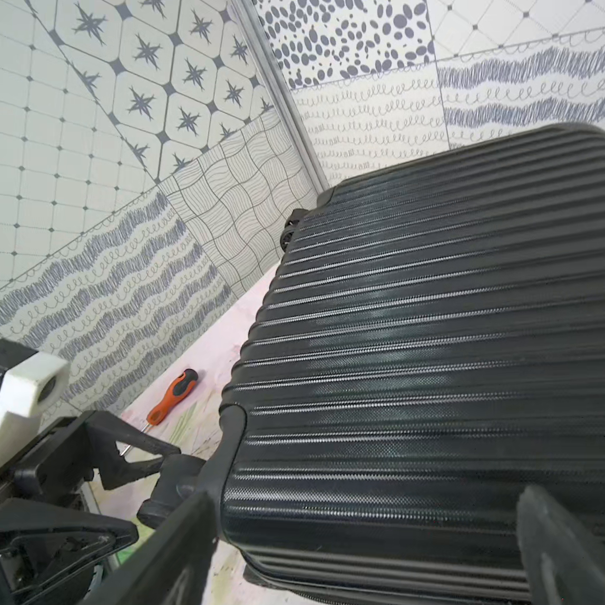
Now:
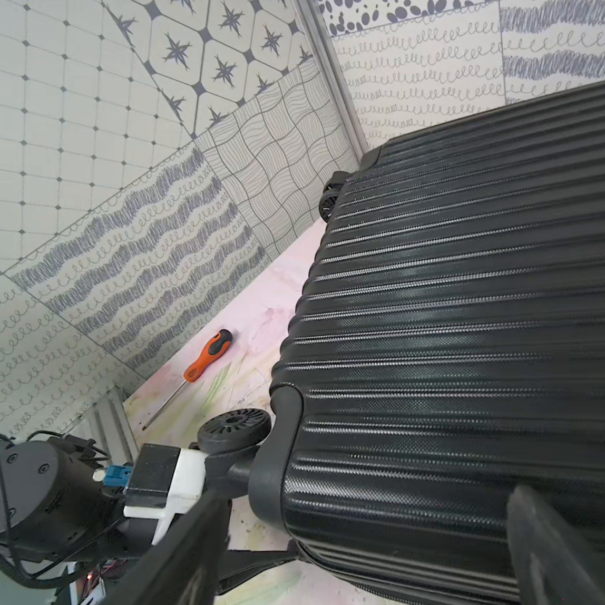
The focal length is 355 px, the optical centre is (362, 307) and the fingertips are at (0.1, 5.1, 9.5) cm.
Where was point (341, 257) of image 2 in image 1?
[293, 287]
